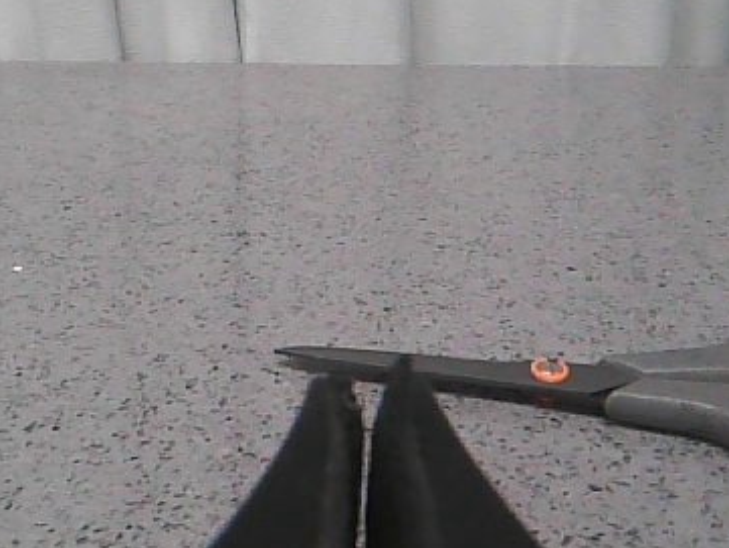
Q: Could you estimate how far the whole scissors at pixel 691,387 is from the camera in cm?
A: 28.2 centimeters.
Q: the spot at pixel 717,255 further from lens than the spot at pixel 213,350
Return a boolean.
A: True
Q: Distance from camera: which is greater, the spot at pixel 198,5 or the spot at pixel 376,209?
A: The spot at pixel 198,5.
